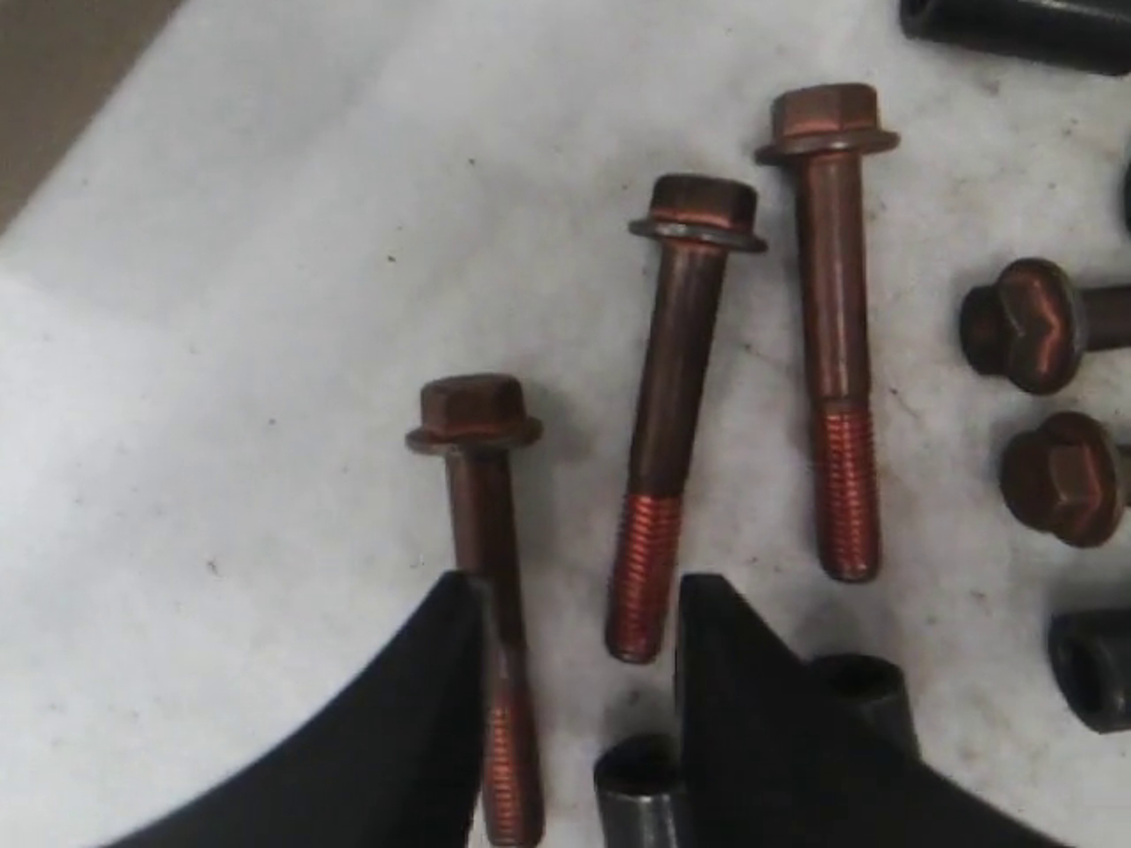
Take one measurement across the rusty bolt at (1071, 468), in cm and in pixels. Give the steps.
Real size ≈ 1.8 cm
Endpoints: (1040, 530), (1095, 421)
Size in pixels = √((1095 - 1040)² + (530 - 421)²) = 122 px
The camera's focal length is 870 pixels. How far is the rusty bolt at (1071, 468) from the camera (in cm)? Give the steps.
Distance = focal length × real size / size in pixels = 870 × 1.8 / 122 = 12.8 cm
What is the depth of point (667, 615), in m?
0.144
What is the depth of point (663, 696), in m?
0.146
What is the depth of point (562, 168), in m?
0.139
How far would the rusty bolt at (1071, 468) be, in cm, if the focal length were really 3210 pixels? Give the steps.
Distance = focal length × real size / size in pixels = 3210 × 1.8 / 122 = 47.4 cm
